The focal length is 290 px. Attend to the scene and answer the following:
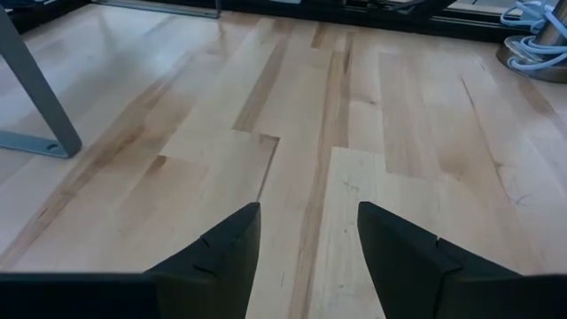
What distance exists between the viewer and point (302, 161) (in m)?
0.221

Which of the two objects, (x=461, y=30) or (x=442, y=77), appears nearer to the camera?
(x=442, y=77)

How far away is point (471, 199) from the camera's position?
201 millimetres

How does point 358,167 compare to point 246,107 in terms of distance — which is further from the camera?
point 246,107

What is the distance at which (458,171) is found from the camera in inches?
8.69

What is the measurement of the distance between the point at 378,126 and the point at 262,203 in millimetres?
132

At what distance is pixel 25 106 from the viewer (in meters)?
0.255

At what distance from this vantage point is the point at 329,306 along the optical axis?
0.147 m

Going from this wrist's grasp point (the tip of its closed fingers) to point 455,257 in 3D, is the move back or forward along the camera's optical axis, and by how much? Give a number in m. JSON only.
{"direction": "back", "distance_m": 0.045}

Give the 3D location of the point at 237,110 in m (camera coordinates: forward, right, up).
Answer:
(0.264, -0.044, 0.048)

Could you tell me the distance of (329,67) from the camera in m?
0.328

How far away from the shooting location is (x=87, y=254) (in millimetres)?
161

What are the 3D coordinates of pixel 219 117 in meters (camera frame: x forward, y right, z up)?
(0.256, -0.059, 0.040)

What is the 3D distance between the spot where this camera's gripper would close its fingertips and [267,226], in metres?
0.076

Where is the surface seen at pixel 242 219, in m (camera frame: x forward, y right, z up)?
(0.088, -0.013, -0.017)

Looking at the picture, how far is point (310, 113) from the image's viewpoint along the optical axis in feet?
0.871

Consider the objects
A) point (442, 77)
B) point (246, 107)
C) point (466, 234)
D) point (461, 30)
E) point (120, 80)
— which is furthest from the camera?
point (461, 30)

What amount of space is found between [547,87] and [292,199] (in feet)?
1.092

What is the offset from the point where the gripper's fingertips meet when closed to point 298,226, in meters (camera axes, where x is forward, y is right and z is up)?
(0.071, -0.002, -0.021)

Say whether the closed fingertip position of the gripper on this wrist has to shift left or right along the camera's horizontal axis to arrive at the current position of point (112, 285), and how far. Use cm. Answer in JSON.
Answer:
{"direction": "left", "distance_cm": 3.1}

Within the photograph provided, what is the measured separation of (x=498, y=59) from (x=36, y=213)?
19.45 inches

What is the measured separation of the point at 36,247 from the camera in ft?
0.534

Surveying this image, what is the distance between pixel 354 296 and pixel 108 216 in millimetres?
155

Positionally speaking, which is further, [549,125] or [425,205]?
[549,125]

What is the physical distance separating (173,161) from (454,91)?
0.290 meters

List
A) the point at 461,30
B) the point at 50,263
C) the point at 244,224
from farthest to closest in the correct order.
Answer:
the point at 461,30, the point at 50,263, the point at 244,224

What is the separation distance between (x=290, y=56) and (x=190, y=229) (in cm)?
24.9
